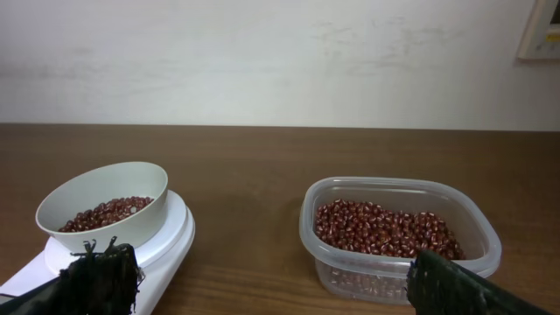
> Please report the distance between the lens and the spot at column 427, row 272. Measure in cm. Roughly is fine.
About 9 cm from the camera.
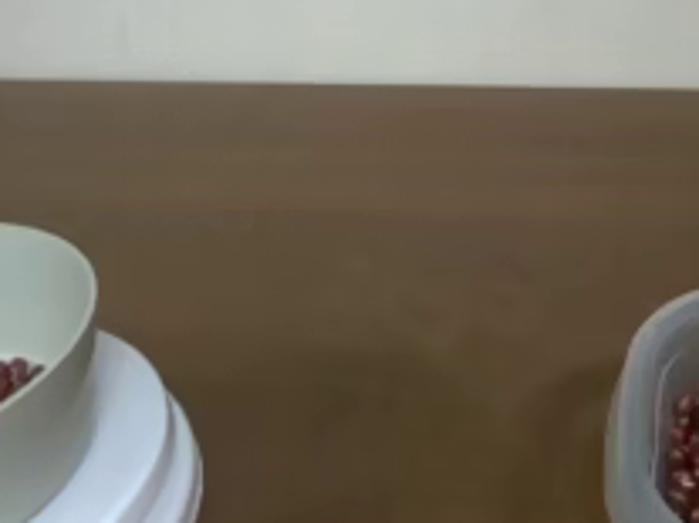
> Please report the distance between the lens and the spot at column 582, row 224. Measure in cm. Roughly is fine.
About 48 cm from the camera.
